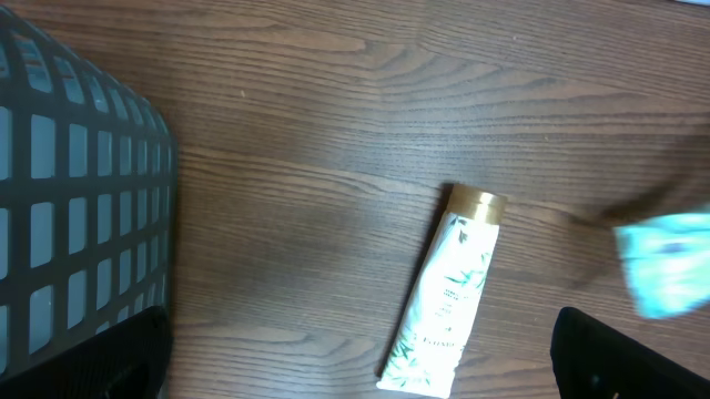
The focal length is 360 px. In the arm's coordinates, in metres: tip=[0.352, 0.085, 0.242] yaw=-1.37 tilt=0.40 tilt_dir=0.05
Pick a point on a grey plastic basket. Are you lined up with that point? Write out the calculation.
Grey plastic basket: at (90, 150)
Going straight down, the gripper lands at: (338, 221)
Gap right in the image ≈ -0.127 m
Gap up in the image ≈ 0.053 m
Image right, in the arm's axes = (cos(yaw), sin(yaw)) = (cos(-1.37), sin(-1.37)) = (0.199, -0.980)
Image up, in the arm's axes = (-sin(yaw), cos(yaw)) = (0.980, 0.199)
Move = gap right * image right + gap up * image up = -0.127 * (0.199, -0.980) + 0.053 * (0.980, 0.199) = (0.027, 0.135) m
Goal = tip + move = (0.352, 0.085) + (0.027, 0.135) = (0.379, 0.220) m
Length of the move = sqrt(0.027^2 + 0.135^2) = 0.138 m
Lined up (within 0.02 m)? 0.138 >= 0.02, so no
